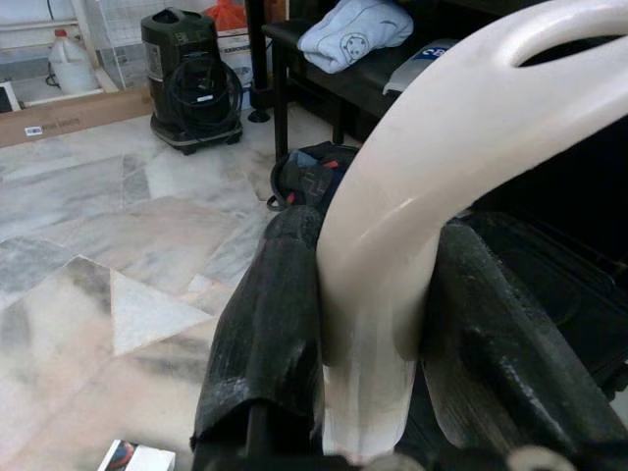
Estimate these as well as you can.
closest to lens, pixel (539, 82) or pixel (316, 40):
Pixel (539, 82).
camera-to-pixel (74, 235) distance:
107.2 centimeters.
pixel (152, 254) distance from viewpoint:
103.3 centimeters.
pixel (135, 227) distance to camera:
110.6 centimeters.
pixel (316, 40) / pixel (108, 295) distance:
75.9 centimeters.
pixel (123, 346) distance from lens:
84.6 centimeters.
